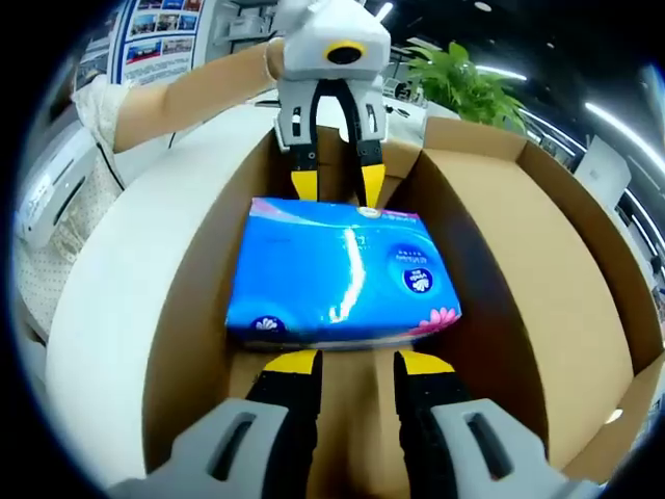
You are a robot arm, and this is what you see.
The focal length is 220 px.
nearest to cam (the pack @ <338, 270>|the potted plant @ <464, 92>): the pack
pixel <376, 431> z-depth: 10.7 cm
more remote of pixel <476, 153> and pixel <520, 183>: pixel <476, 153>
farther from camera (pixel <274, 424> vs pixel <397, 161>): pixel <397, 161>
